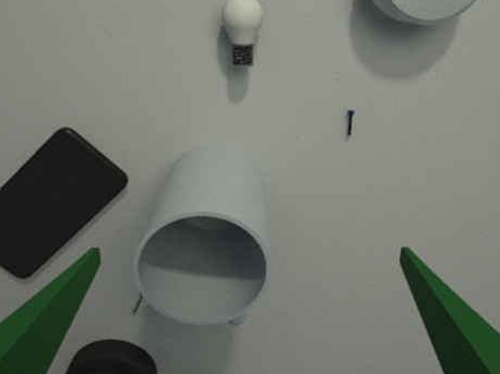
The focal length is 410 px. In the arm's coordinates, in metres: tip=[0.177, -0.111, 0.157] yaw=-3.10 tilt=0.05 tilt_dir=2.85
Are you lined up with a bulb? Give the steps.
Bulb: pixel (242, 26)
Spot straight below the gripper: (248, 103)
Gap right in the picture: about -0.003 m
Gap up in the picture: about 0.064 m
Picture right, in the arm's axes = (cos(yaw), sin(yaw)) = (cos(-3.10), sin(-3.10)) = (-0.999, -0.042)
Picture up, in the arm's axes = (-sin(yaw), cos(yaw)) = (0.042, -0.999)
Move = gap right * picture right + gap up * picture up = -0.003 * (-0.999, -0.042) + 0.064 * (0.042, -0.999) = (0.006, -0.064) m
Target = tip + move = (0.177, -0.111) + (0.006, -0.064) = (0.183, -0.175) m
Length of the move = sqrt(0.006^2 + (-0.064)^2) = 0.064 m
Lined up (within 0.02 m)? 0.064 >= 0.02, so no
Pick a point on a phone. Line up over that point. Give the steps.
Phone: pixel (44, 204)
Spot straight below the gripper: (248, 103)
Gap right in the picture: about -0.178 m
Gap up in the picture: about -0.086 m
Picture right, in the arm's axes = (cos(yaw), sin(yaw)) = (cos(-3.10), sin(-3.10)) = (-0.999, -0.042)
Picture up, in the arm's axes = (-sin(yaw), cos(yaw)) = (0.042, -0.999)
Move = gap right * picture right + gap up * picture up = -0.178 * (-0.999, -0.042) + (-0.086) * (0.042, -0.999) = (0.174, 0.093) m
Target = tip + move = (0.177, -0.111) + (0.174, 0.093) = (0.351, -0.018) m
Length of the move = sqrt(0.174^2 + 0.093^2) = 0.197 m
Already lined up (within 0.02 m)? 0.197 >= 0.02, so no
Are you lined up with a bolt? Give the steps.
Bolt: pixel (349, 121)
Spot straight below the gripper: (248, 103)
Gap right in the picture: about 0.085 m
Gap up in the picture: about -0.017 m
Picture right, in the arm's axes = (cos(yaw), sin(yaw)) = (cos(-3.10), sin(-3.10)) = (-0.999, -0.042)
Picture up, in the arm's axes = (-sin(yaw), cos(yaw)) = (0.042, -0.999)
Move = gap right * picture right + gap up * picture up = 0.085 * (-0.999, -0.042) + (-0.017) * (0.042, -0.999) = (-0.086, 0.013) m
Target = tip + move = (0.177, -0.111) + (-0.086, 0.013) = (0.091, -0.098) m
Length of the move = sqrt((-0.086)^2 + 0.013^2) = 0.087 m
Lined up (within 0.02 m)? 0.087 >= 0.02, so no
